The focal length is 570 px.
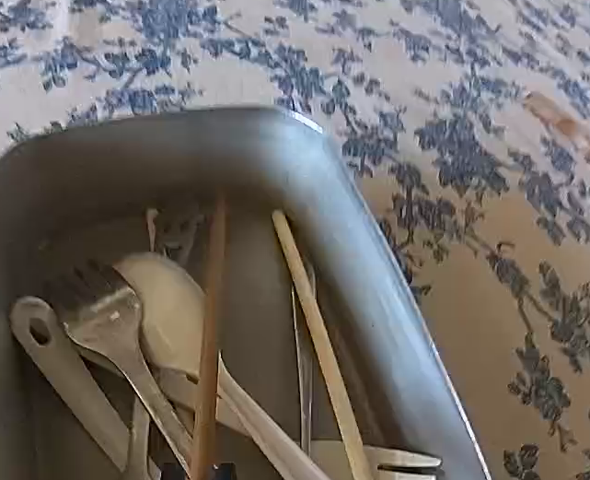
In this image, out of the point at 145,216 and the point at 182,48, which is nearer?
the point at 145,216

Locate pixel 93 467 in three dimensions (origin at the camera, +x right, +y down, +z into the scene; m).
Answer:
(-0.064, 0.073, 0.163)

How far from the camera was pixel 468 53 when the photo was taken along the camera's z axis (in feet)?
1.301

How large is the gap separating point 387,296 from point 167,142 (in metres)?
0.100

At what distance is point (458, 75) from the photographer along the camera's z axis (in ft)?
1.214

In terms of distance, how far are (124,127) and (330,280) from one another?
97 mm

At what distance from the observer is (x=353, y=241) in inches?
7.72

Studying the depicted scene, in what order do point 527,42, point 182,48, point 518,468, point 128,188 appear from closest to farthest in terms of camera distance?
1. point 518,468
2. point 128,188
3. point 182,48
4. point 527,42

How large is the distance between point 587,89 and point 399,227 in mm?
275

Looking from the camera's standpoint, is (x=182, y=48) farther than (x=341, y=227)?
Yes

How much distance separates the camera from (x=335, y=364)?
7.31 inches

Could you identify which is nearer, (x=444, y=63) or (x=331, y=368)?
(x=331, y=368)

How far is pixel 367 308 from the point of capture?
19.5 centimetres

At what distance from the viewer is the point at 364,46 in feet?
1.208

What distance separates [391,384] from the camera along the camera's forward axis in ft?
0.600

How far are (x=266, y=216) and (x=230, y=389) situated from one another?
0.096 m

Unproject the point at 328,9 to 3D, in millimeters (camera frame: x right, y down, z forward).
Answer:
(30, -173, 402)

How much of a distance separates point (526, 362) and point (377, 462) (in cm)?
9.7

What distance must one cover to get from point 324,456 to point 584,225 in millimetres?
215

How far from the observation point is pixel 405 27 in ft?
1.326

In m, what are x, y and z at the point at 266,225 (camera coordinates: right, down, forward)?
(-0.012, -0.006, 0.242)

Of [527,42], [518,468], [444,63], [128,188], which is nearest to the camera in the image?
[518,468]

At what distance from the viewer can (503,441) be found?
0.651ft
